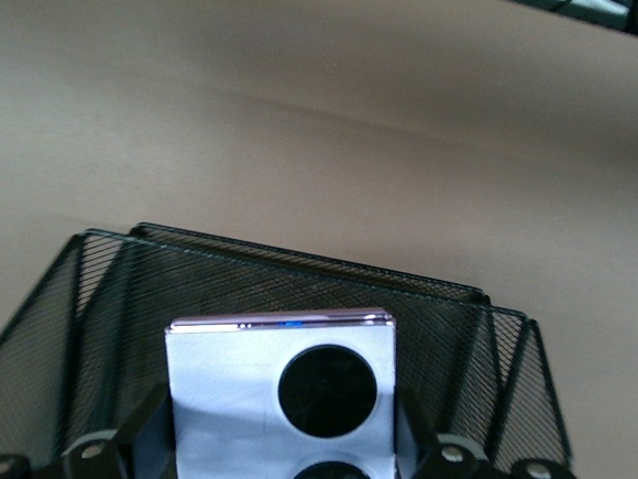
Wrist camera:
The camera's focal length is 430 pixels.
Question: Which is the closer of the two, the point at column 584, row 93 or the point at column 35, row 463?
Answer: the point at column 35, row 463

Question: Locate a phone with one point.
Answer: column 281, row 401

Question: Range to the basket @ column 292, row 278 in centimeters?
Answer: 29.0 cm

